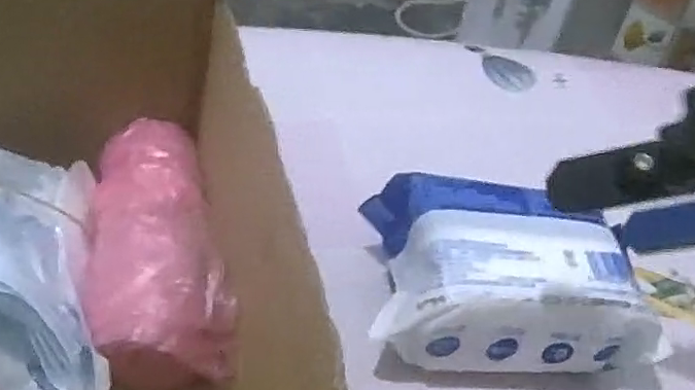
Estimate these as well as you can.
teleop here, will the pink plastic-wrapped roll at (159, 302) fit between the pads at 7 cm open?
Yes.
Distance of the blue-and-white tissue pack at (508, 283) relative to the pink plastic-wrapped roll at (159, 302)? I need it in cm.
13.1 cm.
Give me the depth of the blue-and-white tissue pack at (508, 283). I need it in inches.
11.1 in.
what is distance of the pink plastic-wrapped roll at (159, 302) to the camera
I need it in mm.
268 mm.
